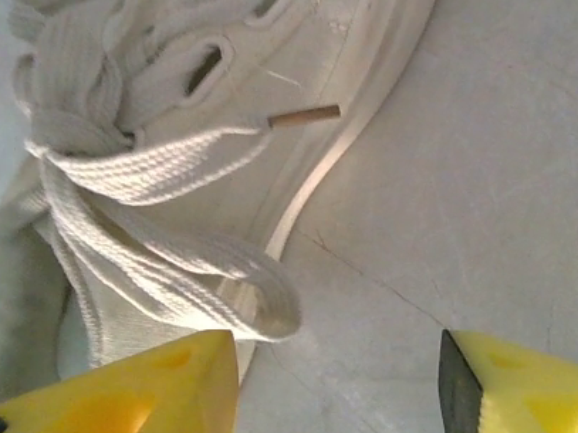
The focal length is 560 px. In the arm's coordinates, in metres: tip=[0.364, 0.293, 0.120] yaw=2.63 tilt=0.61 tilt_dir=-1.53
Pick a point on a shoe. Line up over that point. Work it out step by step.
Shoe: at (192, 108)
Going straight down, the gripper lands at: (444, 264)
Gap right in the image ≈ -0.059 m
Gap up in the image ≈ 0.050 m
Image right, in the arm's axes = (cos(yaw), sin(yaw)) = (cos(2.63), sin(2.63)) = (-0.872, 0.490)
Image up, in the arm's axes = (-sin(yaw), cos(yaw)) = (-0.490, -0.872)
Move = gap right * image right + gap up * image up = -0.059 * (-0.872, 0.490) + 0.050 * (-0.490, -0.872) = (0.027, -0.073) m
Goal = tip + move = (0.364, 0.293) + (0.027, -0.073) = (0.391, 0.220) m
Length of the move = sqrt(0.027^2 + (-0.073)^2) = 0.078 m
Lined up before moving (within 0.02 m)? 0.078 >= 0.02, so no
